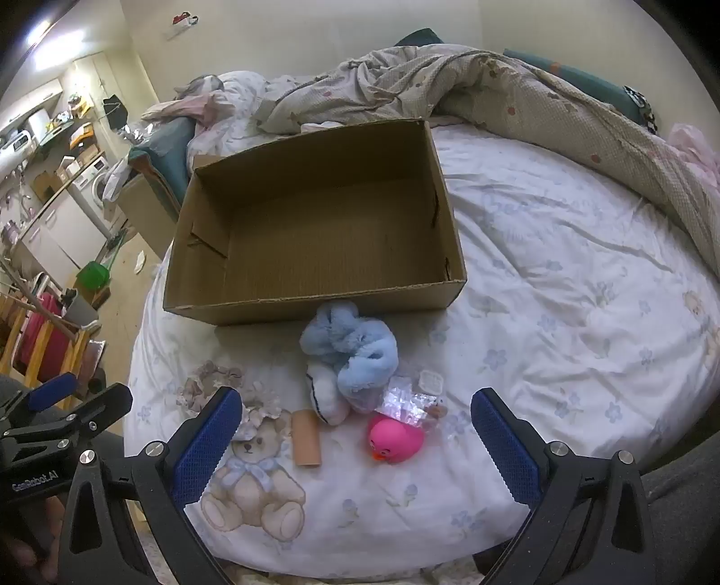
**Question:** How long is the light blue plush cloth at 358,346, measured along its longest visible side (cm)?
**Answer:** roughly 8.0 centimeters

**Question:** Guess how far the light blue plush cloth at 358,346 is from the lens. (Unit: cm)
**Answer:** roughly 20.7 centimeters

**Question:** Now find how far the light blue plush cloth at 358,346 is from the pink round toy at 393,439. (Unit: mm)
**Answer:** roughly 75 millimeters

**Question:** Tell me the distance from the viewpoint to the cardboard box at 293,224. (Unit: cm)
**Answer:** roughly 34.3 centimeters

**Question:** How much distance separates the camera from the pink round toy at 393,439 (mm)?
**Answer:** roughly 184 millimeters

